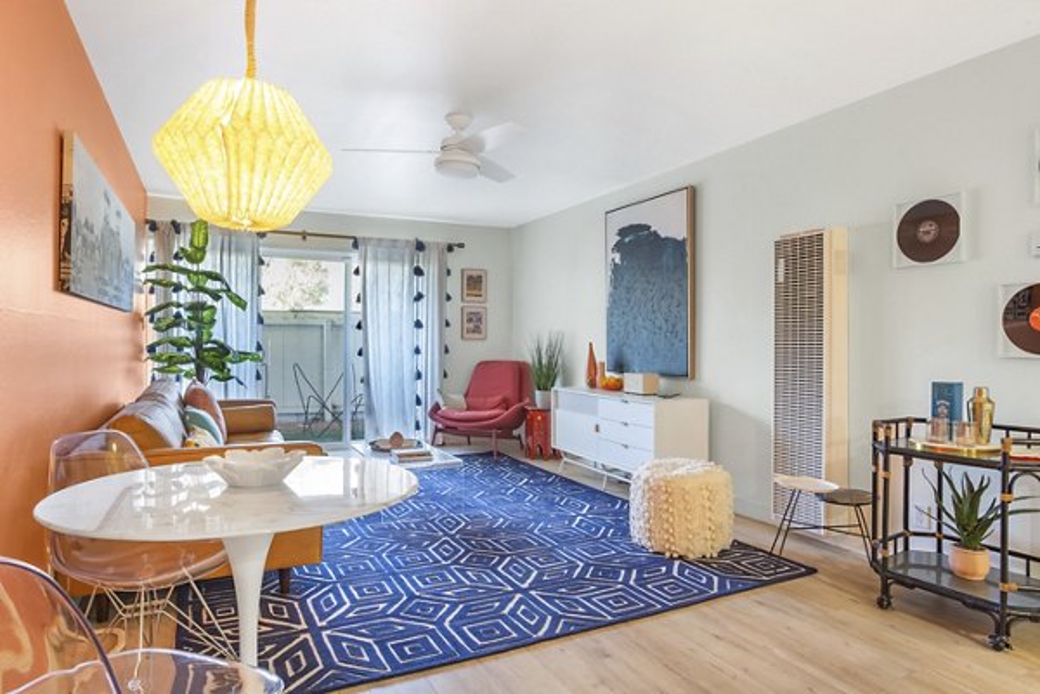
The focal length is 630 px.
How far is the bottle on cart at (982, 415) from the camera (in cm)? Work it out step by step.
Opposite edges: (981, 386), (981, 445)
Physical size ≈ 24.2 cm
Apparent size = 445 − 386 = 59 px
Distance = focal length × physical size ÷ apparent size = 630 × 24.2 ÷ 59 = 258.4 cm
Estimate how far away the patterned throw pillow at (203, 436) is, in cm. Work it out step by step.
Opposite edges: (185, 440), (222, 443)
Physical size ≈ 18.3 cm
Apparent size = √((222 − 185)² + (443 − 440)²) = 37 px
Distance = focal length × physical size ÷ apparent size = 630 × 18.3 ÷ 37 = 311.6 cm
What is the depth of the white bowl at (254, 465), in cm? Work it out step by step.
Opposite edges: (203, 461), (305, 454)
Physical size ≈ 27.2 cm
Apparent size = √((305 − 203)² + (461 − 454)²) = 102 px
Distance = focal length × physical size ÷ apparent size = 630 × 27.2 ÷ 102 = 168.0 cm
